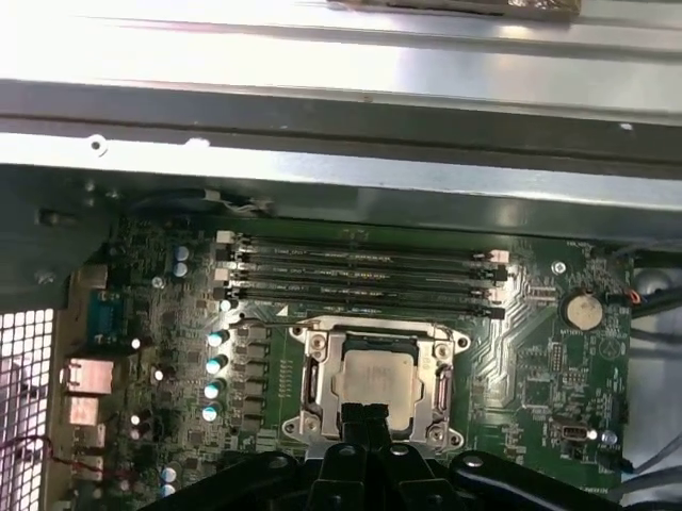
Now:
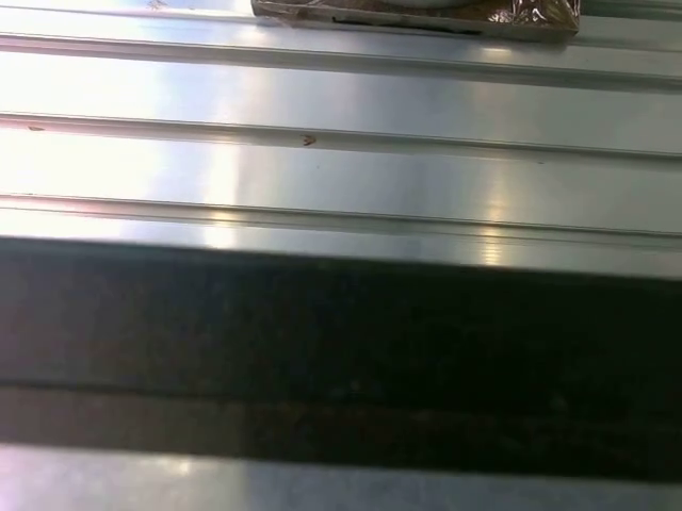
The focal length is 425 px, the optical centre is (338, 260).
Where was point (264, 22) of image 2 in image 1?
[333, 7]
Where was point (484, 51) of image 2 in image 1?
[505, 29]
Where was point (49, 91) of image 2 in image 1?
[171, 62]
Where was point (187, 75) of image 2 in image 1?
[275, 48]
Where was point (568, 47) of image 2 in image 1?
[572, 25]
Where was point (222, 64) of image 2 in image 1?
[301, 40]
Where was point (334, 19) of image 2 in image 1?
[388, 4]
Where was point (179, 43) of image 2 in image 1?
[269, 23]
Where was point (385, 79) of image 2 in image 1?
[427, 52]
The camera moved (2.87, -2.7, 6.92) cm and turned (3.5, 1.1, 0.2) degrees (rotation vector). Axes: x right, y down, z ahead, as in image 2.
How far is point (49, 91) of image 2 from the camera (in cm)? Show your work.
In image 1: (171, 62)
Lens distortion: small
Corrected for the turn = (171, 62) rotated by (-3.5, -1.1, -0.2) degrees = (165, 92)
Disparity in x = 165 - 49 = 116 px
Pixels from centre = 165 - 338 = -173 px
Depth = (focal length * move right - pixels from centre * move ahead) / disparity = (425 * 2.87 - (-173) * 6.92) / 116 = (1219.75 - (-1197.16)) / 116 = 2416.91 / 116 = 20.8 cm
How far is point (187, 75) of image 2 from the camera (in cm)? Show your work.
In image 1: (275, 48)
Lens distortion: small
Corrected for the turn = (275, 48) rotated by (-3.5, -1.1, -0.2) degrees = (268, 79)
Disparity in x = 268 - 187 = 81 px
Pixels from centre = 268 - 338 = -70 px
Depth = (focal length * move right - pixels from centre * move ahead) / disparity = (425 * 2.87 - (-70) * 6.92) / 81 = (1219.75 - (-484.4)) / 81 = 1704.15 / 81 = 21.0 cm
